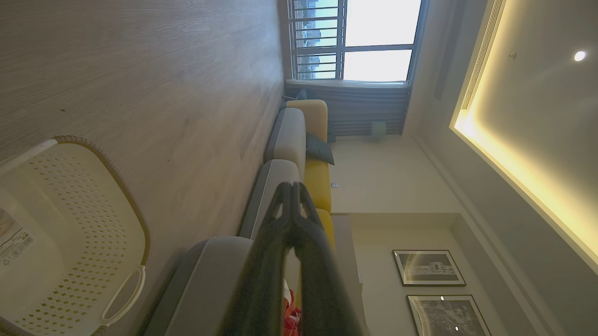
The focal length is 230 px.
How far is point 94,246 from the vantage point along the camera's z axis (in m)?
0.453

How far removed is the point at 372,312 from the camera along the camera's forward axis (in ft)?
7.138

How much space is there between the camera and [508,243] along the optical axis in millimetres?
2432

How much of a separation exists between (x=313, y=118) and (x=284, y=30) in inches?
59.36

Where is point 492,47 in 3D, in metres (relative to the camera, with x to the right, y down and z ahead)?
(2.659, -1.545, 2.960)

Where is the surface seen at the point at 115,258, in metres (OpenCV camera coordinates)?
(-0.366, 0.197, 0.449)

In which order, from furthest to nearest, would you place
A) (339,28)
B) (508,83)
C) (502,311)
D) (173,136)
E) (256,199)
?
1. (339,28)
2. (508,83)
3. (502,311)
4. (256,199)
5. (173,136)

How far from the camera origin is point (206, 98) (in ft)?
3.529

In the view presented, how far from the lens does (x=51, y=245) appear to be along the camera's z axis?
1.314 ft

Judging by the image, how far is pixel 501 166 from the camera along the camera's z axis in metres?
2.667

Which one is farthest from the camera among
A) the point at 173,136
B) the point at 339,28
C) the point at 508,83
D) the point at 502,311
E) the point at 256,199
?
the point at 339,28

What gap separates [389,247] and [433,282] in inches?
21.96

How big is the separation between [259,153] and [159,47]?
4.390ft

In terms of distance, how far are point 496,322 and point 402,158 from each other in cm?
230.2

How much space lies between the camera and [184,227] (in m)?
0.866

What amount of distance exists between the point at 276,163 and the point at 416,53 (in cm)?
347.1

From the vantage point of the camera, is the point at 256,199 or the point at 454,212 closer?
the point at 256,199

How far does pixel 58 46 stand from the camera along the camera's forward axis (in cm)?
43.3

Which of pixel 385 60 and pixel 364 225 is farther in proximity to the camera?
pixel 385 60

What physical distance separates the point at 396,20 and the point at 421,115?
5.727 ft

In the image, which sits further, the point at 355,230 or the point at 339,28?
the point at 339,28

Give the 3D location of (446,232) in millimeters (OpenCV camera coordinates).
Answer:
(1951, 934, 2916)

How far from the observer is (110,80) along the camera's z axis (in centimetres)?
56.0
